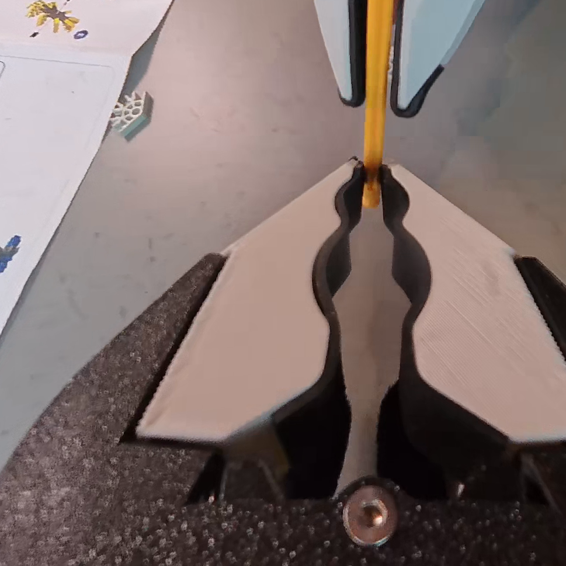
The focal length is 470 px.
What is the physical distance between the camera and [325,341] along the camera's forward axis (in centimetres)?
8.0

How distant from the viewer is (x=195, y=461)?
0.068 meters

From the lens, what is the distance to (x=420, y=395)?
0.071 metres

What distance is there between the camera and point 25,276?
0.208 metres

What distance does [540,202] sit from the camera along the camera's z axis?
0.156 metres

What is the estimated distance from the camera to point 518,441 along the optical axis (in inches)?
2.43

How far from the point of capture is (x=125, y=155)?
8.39 inches
